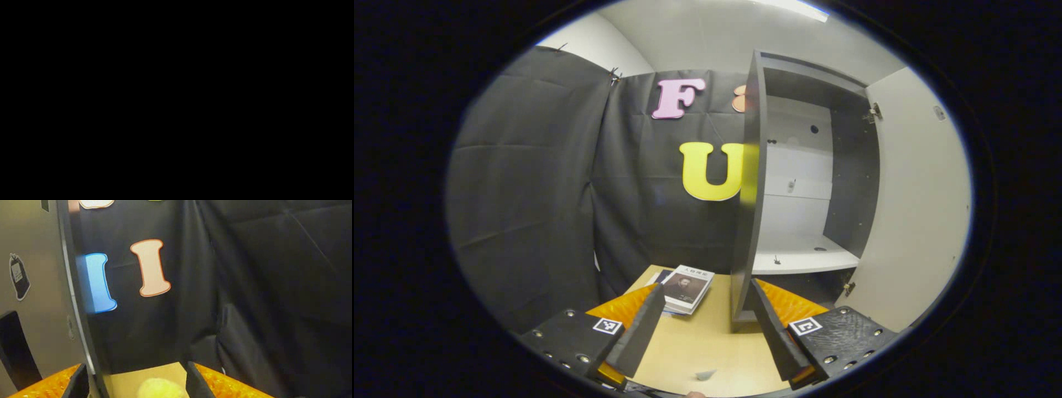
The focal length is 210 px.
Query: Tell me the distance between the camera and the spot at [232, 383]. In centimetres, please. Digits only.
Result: 11.8
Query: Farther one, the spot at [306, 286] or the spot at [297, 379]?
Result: spot at [297, 379]
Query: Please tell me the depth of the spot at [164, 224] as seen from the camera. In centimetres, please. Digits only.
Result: 103.9
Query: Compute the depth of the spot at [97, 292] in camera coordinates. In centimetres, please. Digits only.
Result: 89.8
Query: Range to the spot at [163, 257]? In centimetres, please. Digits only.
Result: 106.3
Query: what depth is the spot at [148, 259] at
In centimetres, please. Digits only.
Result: 102.7
